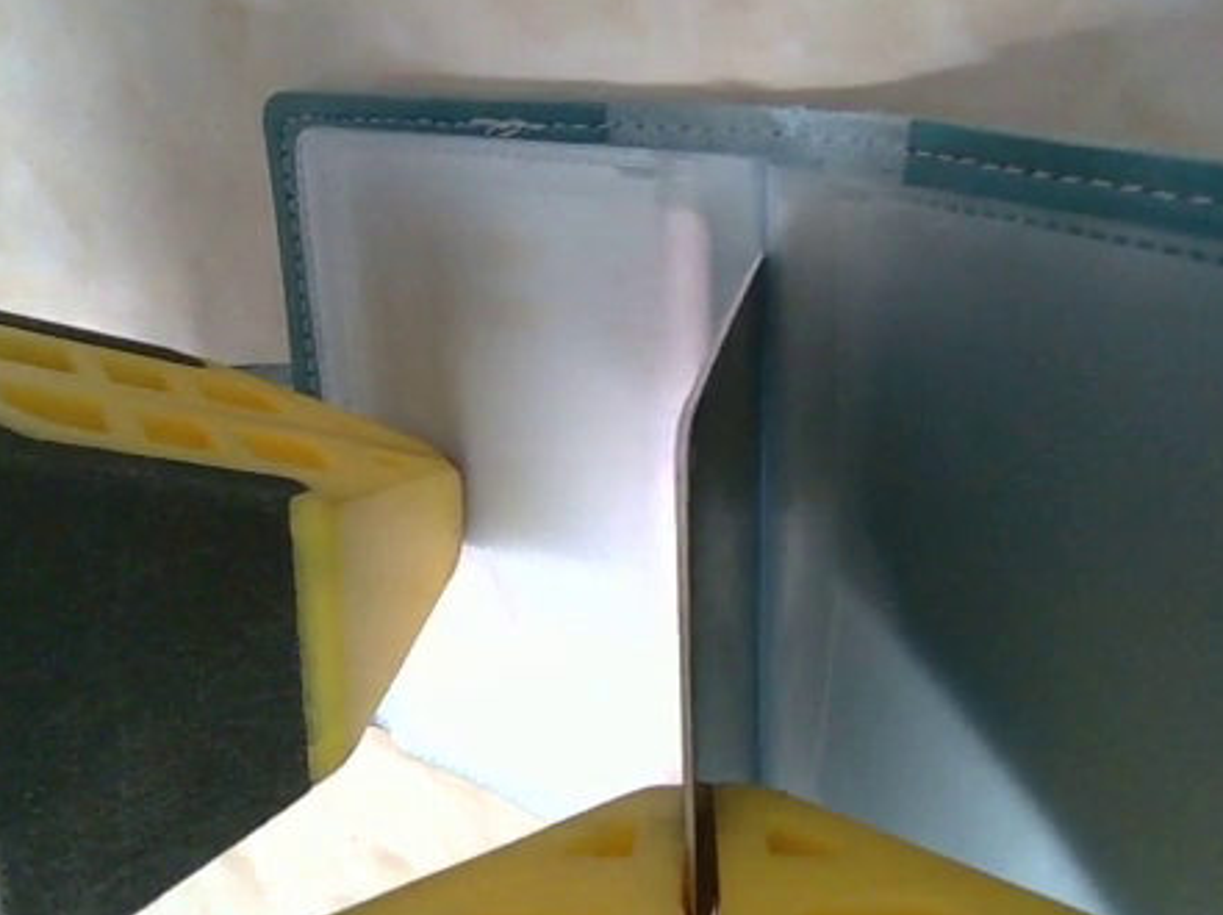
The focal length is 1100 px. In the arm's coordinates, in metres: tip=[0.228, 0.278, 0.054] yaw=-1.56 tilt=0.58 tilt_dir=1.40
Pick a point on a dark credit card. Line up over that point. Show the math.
Dark credit card: at (714, 497)
Spot straight below the gripper: (883, 643)
Gap right in the image ≈ -0.011 m
Gap up in the image ≈ 0.023 m
Image right, in the arm's axes = (cos(yaw), sin(yaw)) = (cos(-1.56), sin(-1.56)) = (0.011, -1.000)
Image up, in the arm's axes = (-sin(yaw), cos(yaw)) = (1.000, 0.011)
Move = gap right · image right + gap up · image up = -0.011 · (0.011, -1.000) + 0.023 · (1.000, 0.011) = (0.023, 0.011) m
Goal = tip + move = (0.228, 0.278) + (0.023, 0.011) = (0.251, 0.289) m
Length of the move = √(0.023² + 0.011²) = 0.025 m
Lined up to begin with (within 0.02 m)? 0.025 ≥ 0.02, so no
